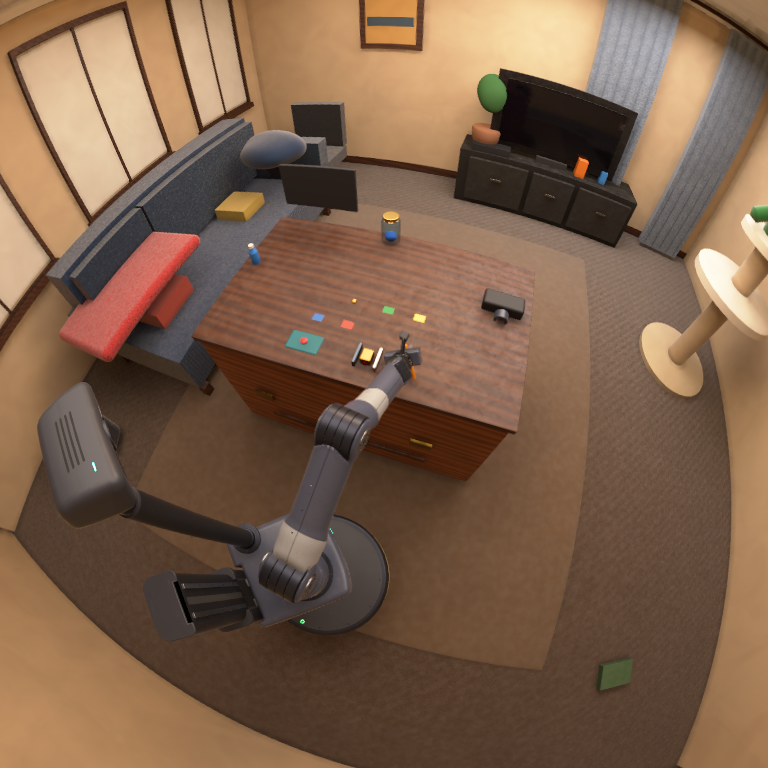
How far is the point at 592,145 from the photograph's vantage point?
2.275 metres

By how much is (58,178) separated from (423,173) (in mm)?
3493

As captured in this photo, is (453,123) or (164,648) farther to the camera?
(453,123)

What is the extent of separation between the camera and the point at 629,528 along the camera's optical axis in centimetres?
168.6

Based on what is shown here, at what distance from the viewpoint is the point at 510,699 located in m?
1.264

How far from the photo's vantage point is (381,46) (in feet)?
7.422

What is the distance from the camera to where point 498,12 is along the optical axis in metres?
1.700

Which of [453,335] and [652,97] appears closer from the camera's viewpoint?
[453,335]

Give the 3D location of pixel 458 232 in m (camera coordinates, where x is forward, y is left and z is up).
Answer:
(2.902, -0.657, 1.336)

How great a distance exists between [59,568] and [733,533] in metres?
4.806

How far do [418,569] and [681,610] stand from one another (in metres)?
1.818

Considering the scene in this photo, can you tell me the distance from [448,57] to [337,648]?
4.459 meters

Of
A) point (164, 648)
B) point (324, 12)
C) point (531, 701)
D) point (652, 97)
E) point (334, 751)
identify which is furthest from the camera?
point (324, 12)

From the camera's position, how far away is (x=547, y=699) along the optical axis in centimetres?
123.7

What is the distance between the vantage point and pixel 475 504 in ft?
5.934

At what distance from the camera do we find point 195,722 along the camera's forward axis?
1005mm

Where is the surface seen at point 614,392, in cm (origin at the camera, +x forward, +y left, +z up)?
(213.7, -161.6, -6.0)

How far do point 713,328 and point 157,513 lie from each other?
306.2cm

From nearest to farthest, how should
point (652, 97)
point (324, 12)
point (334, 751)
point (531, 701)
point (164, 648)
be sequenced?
point (334, 751) → point (531, 701) → point (164, 648) → point (652, 97) → point (324, 12)

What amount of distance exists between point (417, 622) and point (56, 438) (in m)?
1.756

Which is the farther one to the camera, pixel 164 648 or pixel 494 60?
pixel 494 60

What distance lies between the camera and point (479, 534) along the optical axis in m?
1.728

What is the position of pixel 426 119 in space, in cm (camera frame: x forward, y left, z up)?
(289.3, -43.0, 267.4)
